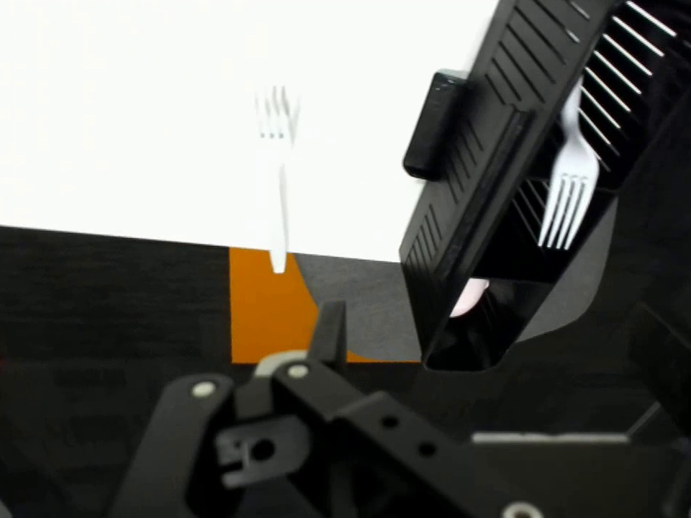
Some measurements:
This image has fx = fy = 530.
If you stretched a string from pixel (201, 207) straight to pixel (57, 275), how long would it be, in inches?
43.1 in.
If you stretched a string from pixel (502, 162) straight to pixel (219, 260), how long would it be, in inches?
45.0 in.
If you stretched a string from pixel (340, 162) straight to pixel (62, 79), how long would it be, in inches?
6.8 in.
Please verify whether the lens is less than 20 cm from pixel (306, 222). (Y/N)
N.
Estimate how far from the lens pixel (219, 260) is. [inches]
52.9 in.
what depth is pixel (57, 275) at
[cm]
131.6 cm.
